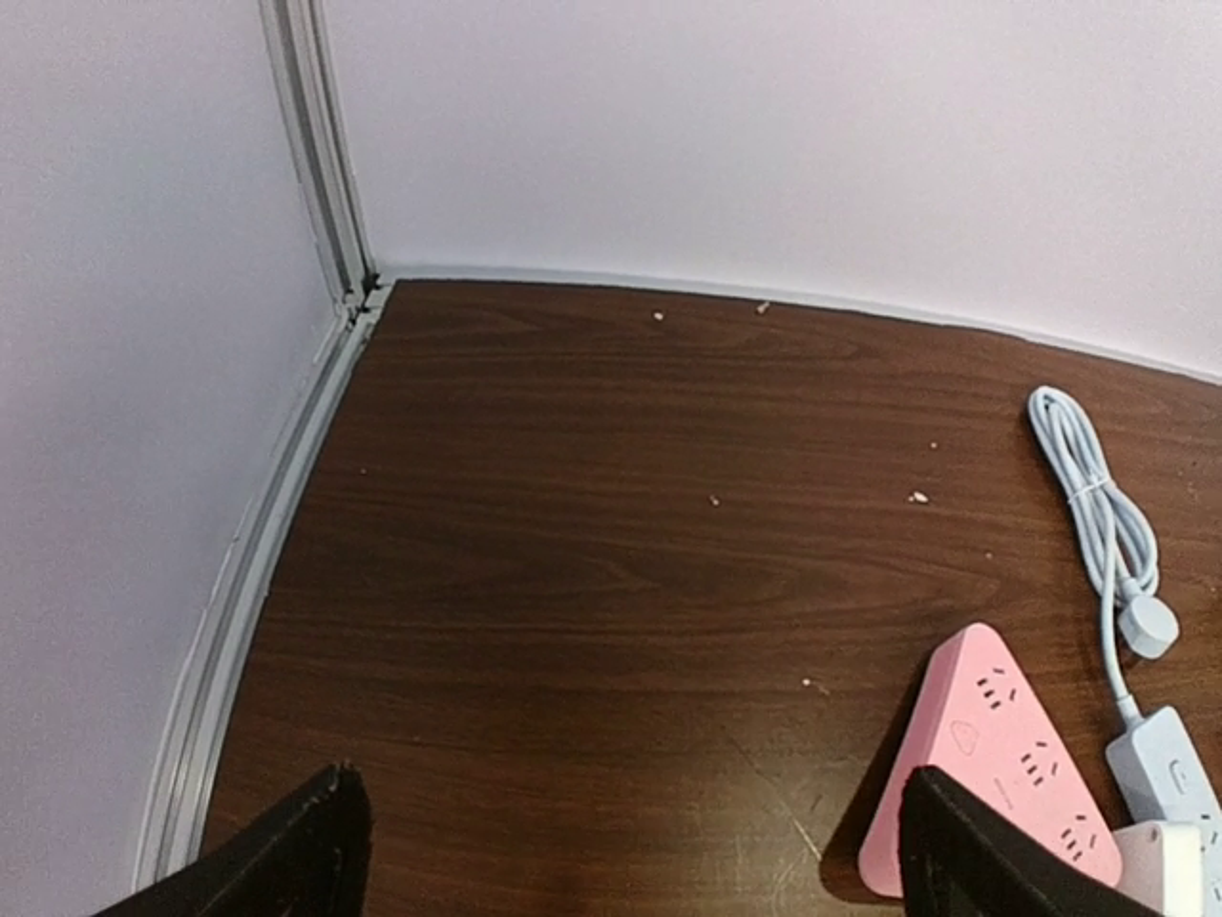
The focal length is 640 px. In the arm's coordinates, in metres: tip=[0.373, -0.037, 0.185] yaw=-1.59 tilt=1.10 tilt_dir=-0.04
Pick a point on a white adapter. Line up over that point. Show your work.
White adapter: pixel (1156, 763)
Where the gripper would land: (611, 874)
Gap right in the picture: about 0.277 m
Gap up in the picture: about 0.016 m
Picture right, in the arm's axes = (cos(yaw), sin(yaw)) = (cos(-1.59), sin(-1.59)) = (-0.019, -1.000)
Picture up, in the arm's axes = (-sin(yaw), cos(yaw)) = (1.000, -0.019)
Move = gap right * picture right + gap up * picture up = 0.277 * (-0.019, -1.000) + 0.016 * (1.000, -0.019) = (0.011, -0.277) m
Goal = tip + move = (0.373, -0.037) + (0.011, -0.277) = (0.384, -0.314) m
Length of the move = sqrt(0.011^2 + (-0.277)^2) = 0.277 m
Lined up before moving (within 0.02 m)? 0.277 >= 0.02, so no
